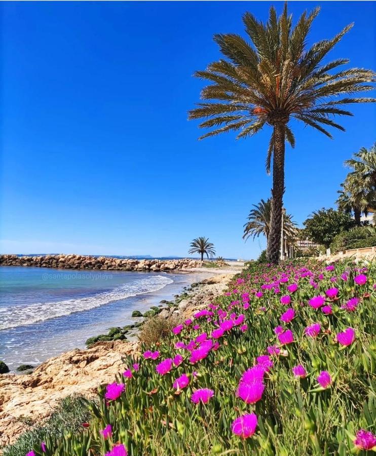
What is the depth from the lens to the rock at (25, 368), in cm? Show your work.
Edges: (16, 369), (33, 366)
True span across the line of sight ≈ 39.3 cm
Span in pixels = sqrt((33 - 16)^2 + (369 - 366)^2) = 17 px
Focal length ≈ 270 px
Depth = focal length * true span / span in pixels = 270 * 39.3 / 17 = 624.2 cm
